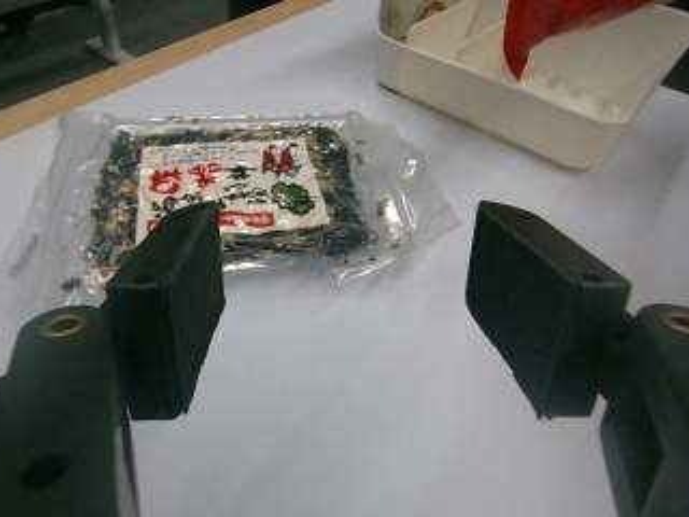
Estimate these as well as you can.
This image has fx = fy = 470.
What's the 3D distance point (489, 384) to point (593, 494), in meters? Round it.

0.07

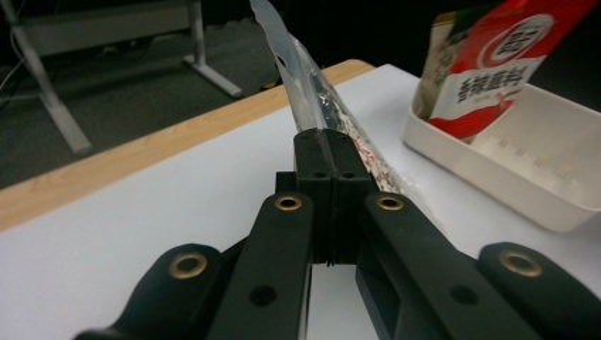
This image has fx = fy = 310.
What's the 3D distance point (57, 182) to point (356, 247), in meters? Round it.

0.36

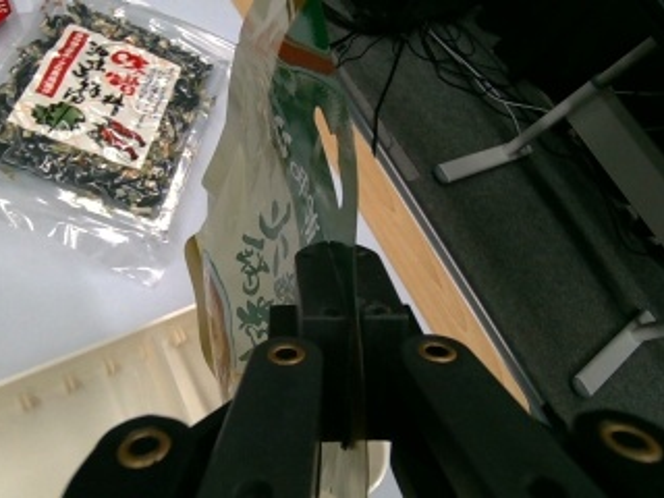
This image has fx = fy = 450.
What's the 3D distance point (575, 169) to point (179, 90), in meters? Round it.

1.90

